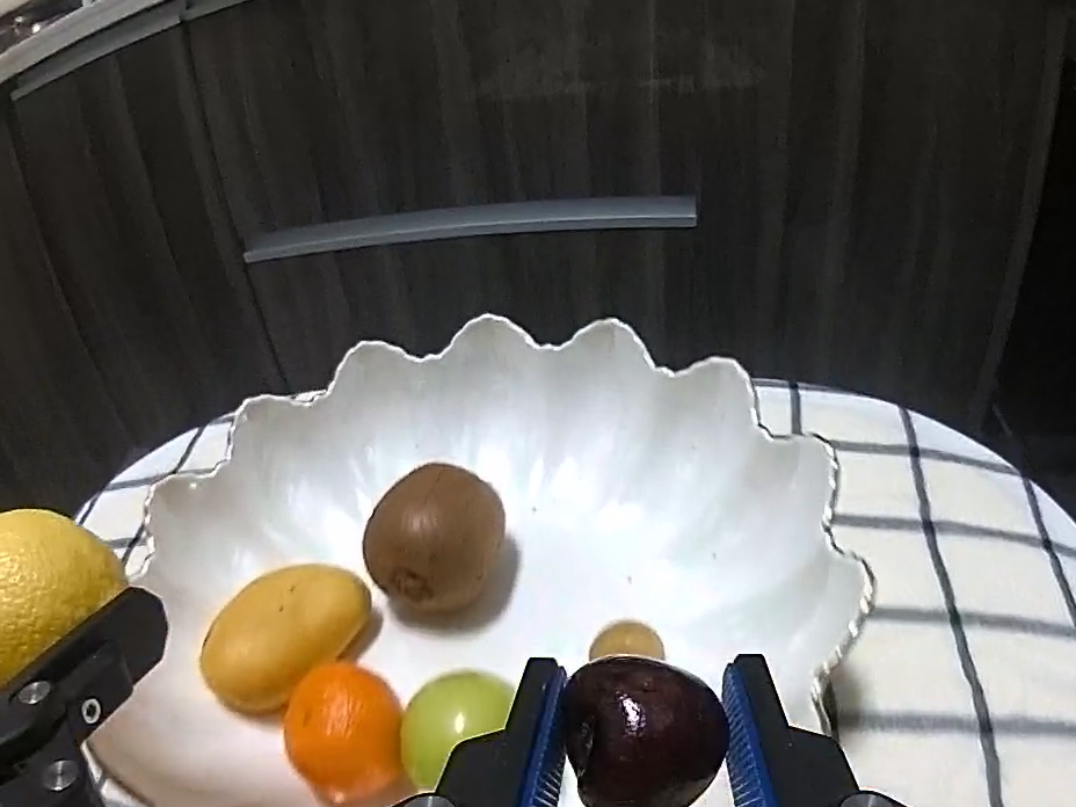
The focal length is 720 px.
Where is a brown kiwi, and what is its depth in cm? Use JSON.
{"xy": [434, 537], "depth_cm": 26.0}
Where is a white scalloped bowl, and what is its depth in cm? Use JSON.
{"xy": [691, 434], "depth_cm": 30.8}
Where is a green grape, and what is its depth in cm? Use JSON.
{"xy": [452, 713], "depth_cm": 20.4}
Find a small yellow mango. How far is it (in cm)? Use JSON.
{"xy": [283, 638], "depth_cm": 24.2}
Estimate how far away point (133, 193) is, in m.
0.719
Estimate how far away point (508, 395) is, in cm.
34.0
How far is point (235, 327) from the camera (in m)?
0.876
